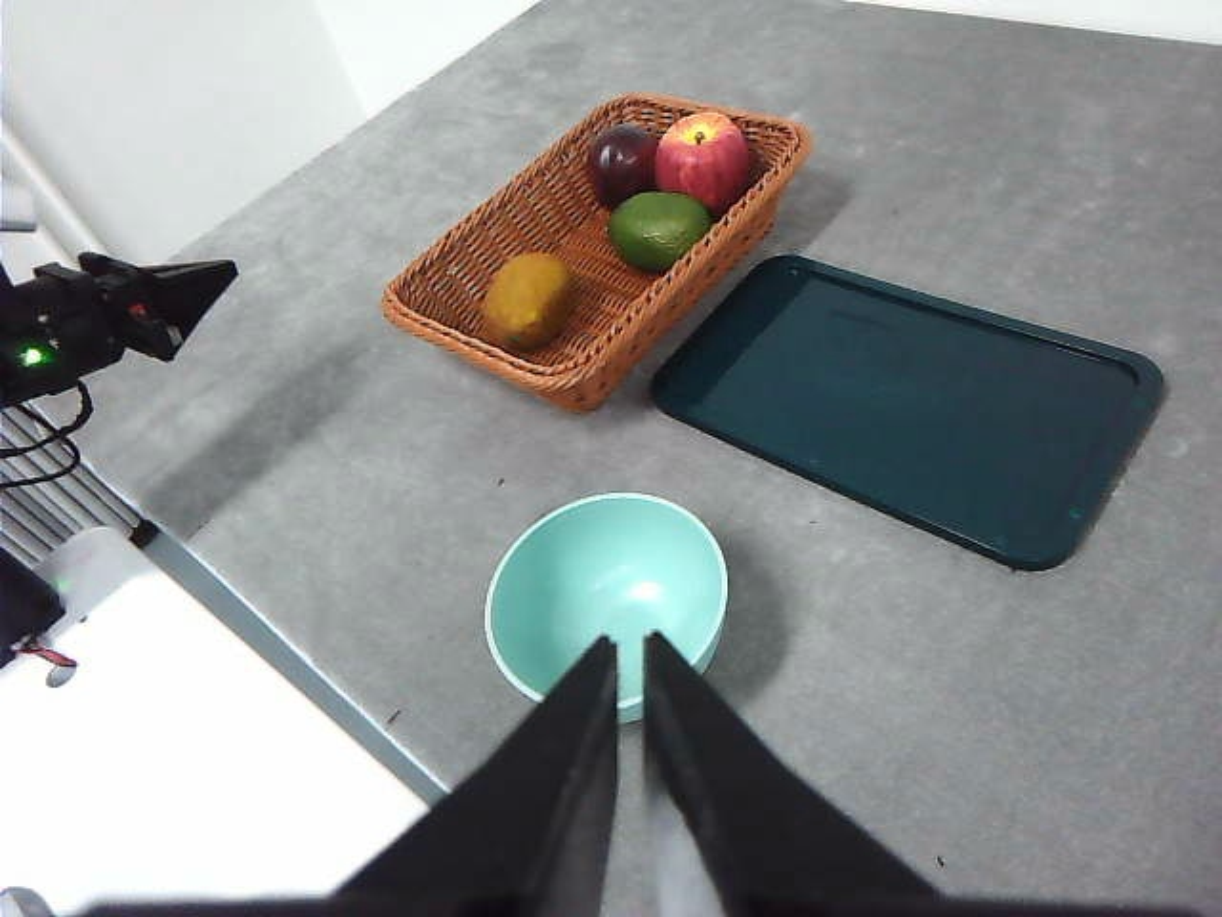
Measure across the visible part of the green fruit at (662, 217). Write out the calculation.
True size ≈ 6.1 cm
Edges: (622, 258), (686, 194)
Apparent size = sqrt((686 - 622)^2 + (258 - 194)^2) = 91 px
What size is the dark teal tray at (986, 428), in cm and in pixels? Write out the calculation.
True size ≈ 26.5 cm
Edges: (721, 307), (1113, 477)
Apparent size = sqrt((1113 - 721)^2 + (477 - 307)^2) = 427 px
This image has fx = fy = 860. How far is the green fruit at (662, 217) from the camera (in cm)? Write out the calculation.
Distance from the camera = focal length * true size / apparent size = 860 * 6.1 / 91 = 57.6 cm
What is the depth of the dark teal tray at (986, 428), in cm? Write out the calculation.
Distance from the camera = focal length * true size / apparent size = 860 * 26.5 / 427 = 53.4 cm
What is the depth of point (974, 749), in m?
0.384
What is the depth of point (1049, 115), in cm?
66.6
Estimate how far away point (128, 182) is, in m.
1.375
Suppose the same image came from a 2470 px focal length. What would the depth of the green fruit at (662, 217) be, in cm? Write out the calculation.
Distance from the camera = focal length * true size / apparent size = 2470 * 6.1 / 91 = 165.6 cm
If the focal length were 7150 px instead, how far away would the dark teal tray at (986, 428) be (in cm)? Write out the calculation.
Distance from the camera = focal length * true size / apparent size = 7150 * 26.5 / 427 = 443.7 cm
